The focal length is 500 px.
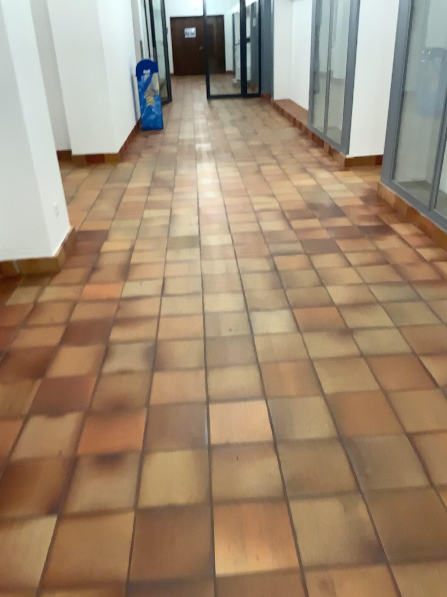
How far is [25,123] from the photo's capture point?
10.0ft

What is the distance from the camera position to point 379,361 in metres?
2.34

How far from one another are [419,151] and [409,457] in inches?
133

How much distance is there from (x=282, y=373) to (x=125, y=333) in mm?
876

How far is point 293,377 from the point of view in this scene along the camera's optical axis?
2250 millimetres

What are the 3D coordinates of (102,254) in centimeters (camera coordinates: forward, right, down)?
(365, -88, -28)

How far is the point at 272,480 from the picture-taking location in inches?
68.1

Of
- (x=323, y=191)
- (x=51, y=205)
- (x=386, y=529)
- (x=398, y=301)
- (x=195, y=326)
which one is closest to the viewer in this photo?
(x=386, y=529)

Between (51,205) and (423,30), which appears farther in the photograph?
(423,30)

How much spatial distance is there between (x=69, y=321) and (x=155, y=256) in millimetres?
981

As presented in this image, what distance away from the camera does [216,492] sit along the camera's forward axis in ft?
5.56

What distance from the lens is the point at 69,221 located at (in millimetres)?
4344

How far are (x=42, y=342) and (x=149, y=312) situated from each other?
59cm

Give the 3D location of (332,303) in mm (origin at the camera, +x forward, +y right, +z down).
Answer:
(2875, 635, 64)

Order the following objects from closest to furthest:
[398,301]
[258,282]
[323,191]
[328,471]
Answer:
1. [328,471]
2. [398,301]
3. [258,282]
4. [323,191]

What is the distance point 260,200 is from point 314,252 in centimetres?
127

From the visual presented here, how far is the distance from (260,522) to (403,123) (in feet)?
12.9

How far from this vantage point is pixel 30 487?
1.74 m

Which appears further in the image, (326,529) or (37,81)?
(37,81)

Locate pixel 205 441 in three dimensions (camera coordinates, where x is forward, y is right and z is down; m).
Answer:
(1.92, -0.07, 0.57)

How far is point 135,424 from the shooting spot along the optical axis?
2016mm

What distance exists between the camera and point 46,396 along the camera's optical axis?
221 centimetres

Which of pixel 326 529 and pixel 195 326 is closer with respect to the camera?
pixel 326 529
